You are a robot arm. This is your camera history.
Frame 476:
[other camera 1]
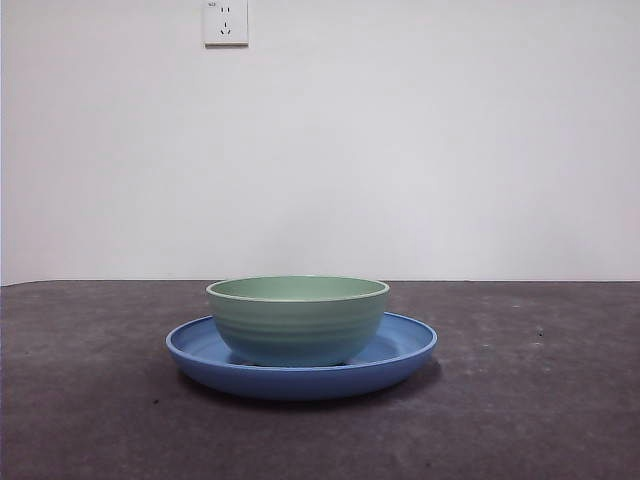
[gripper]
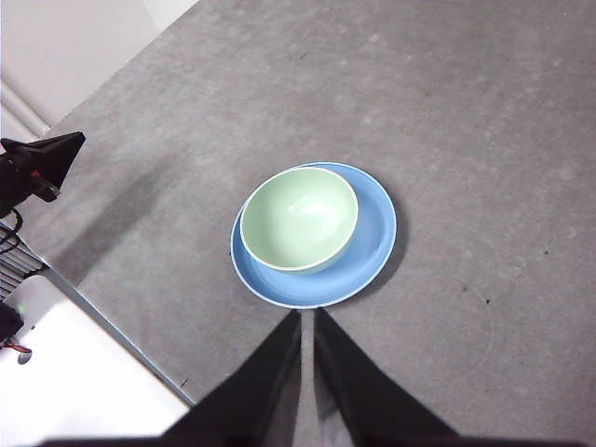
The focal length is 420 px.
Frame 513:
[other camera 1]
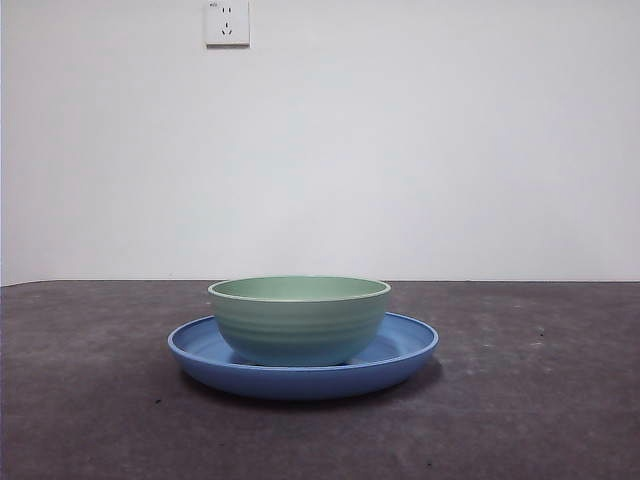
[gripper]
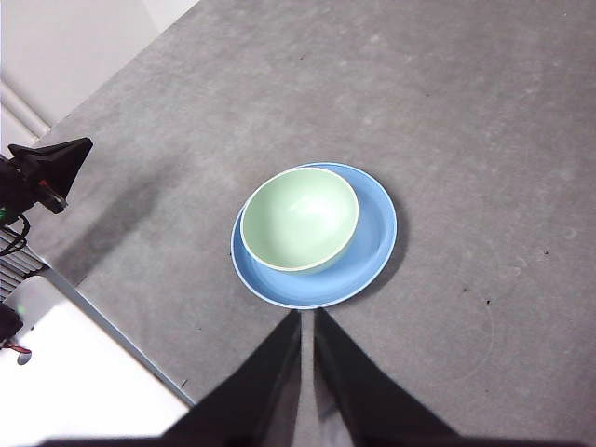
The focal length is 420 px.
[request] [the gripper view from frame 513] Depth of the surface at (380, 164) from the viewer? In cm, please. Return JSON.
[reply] {"answer_cm": 55.3}
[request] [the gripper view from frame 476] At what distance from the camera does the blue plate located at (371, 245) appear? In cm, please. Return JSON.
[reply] {"answer_cm": 48.2}
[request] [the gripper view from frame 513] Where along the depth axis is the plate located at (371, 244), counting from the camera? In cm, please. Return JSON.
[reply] {"answer_cm": 48.3}
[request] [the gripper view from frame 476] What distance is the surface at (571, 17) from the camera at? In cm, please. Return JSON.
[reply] {"answer_cm": 61.0}
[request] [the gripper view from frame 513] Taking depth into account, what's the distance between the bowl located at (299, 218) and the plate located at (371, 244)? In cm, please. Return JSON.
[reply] {"answer_cm": 9.5}
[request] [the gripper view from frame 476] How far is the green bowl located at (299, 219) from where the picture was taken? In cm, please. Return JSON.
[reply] {"answer_cm": 51.8}
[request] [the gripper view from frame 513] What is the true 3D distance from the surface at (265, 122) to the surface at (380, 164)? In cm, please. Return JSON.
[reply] {"answer_cm": 20.0}
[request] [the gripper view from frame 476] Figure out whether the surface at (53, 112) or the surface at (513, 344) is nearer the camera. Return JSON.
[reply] {"answer": "surface at (513, 344)"}
